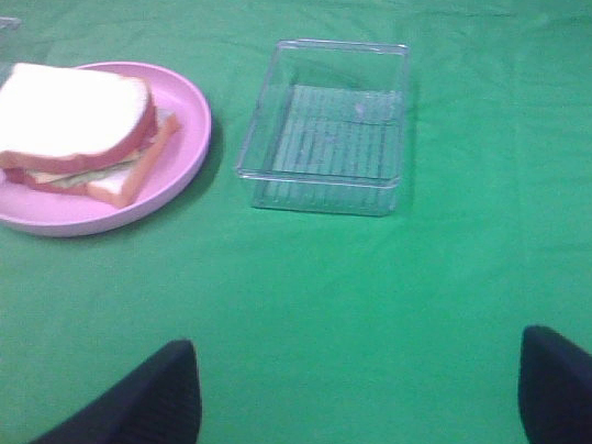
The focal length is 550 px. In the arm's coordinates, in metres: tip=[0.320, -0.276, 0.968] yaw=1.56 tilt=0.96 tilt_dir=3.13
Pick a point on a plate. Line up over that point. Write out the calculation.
Plate: pixel (30, 210)
Spot straight below the gripper: below the image
Offset right in the image ≈ -0.252 m
Offset up in the image ≈ 0.225 m
Image right, in the arm's axes = (cos(yaw), sin(yaw)) = (cos(1.56), sin(1.56)) = (0.011, 1.000)
Image up, in the arm's axes = (-sin(yaw), cos(yaw)) = (-1.000, 0.011)
Move = offset right × image right + offset up × image up = -0.252 × (0.011, 1.000) + 0.225 × (-1.000, 0.011) = (-0.228, -0.250) m
Goal = tip + move = (0.320, -0.276) + (-0.228, -0.250) = (0.092, -0.526) m
Length of the move = √((-0.228)² + (-0.250)²) = 0.338 m
Lined up before moving (within 0.02 m)? 0.338 ≥ 0.02, so no
